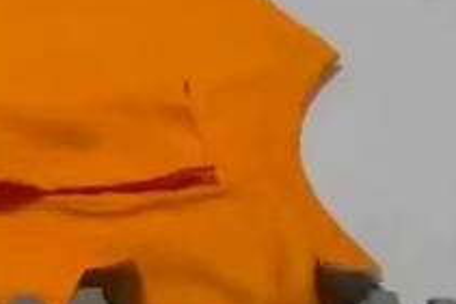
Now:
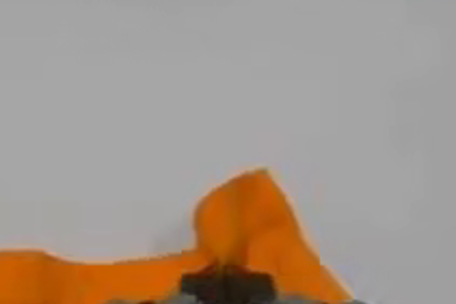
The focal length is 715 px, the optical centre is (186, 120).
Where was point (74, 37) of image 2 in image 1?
out of view
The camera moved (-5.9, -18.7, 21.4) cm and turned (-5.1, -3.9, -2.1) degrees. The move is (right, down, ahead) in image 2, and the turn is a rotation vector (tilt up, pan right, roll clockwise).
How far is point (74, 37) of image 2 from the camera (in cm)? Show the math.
Match in image 1: out of view, so can't triangulate
Depth ≈ 36.9 cm
